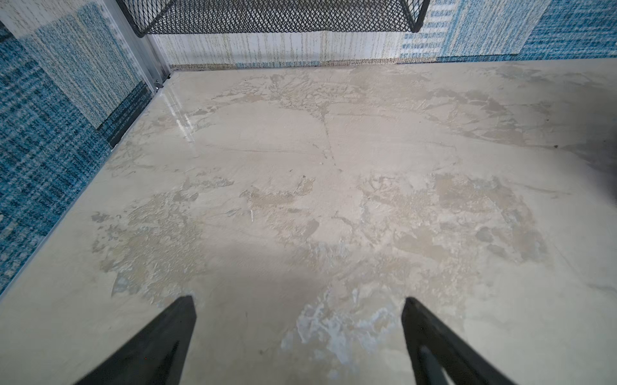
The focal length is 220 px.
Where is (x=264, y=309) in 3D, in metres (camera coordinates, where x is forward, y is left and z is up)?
(0.153, 0.023, -0.082)

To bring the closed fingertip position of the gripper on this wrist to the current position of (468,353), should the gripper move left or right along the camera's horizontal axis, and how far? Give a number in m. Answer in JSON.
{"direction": "right", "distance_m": 0.051}

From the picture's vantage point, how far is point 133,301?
0.16 metres

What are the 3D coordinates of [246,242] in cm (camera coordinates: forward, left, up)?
(18.3, 4.2, -4.5)

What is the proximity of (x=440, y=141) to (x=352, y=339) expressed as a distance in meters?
0.21

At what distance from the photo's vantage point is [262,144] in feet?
0.83

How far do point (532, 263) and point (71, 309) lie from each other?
344 millimetres

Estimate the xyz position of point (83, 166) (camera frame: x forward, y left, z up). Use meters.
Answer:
(0.294, 0.291, 0.025)

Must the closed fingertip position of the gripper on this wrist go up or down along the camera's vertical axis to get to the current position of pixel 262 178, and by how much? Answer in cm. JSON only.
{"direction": "up", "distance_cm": 5.8}

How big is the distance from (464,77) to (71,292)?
49.9 cm

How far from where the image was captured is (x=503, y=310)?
0.474ft

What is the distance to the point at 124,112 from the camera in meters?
0.36

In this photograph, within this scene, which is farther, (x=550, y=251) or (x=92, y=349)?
(x=550, y=251)

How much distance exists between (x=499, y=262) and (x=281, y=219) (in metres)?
0.17

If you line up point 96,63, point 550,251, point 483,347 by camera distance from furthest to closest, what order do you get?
point 96,63
point 550,251
point 483,347

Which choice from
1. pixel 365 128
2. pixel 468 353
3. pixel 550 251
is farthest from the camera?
pixel 365 128

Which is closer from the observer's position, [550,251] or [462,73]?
[550,251]

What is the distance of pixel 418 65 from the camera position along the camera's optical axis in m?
0.34

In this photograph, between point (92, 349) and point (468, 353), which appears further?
point (92, 349)

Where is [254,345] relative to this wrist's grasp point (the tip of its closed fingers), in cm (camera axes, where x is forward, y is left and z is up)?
(4.7, 2.6, -4.7)

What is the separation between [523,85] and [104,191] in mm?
529

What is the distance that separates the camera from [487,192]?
19.7cm

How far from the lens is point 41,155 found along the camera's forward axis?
24.8 centimetres

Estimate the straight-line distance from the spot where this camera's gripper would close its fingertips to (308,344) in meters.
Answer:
0.07

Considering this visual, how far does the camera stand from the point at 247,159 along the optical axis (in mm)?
240

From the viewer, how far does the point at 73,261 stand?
18.2cm

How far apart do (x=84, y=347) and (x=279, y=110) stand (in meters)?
0.27
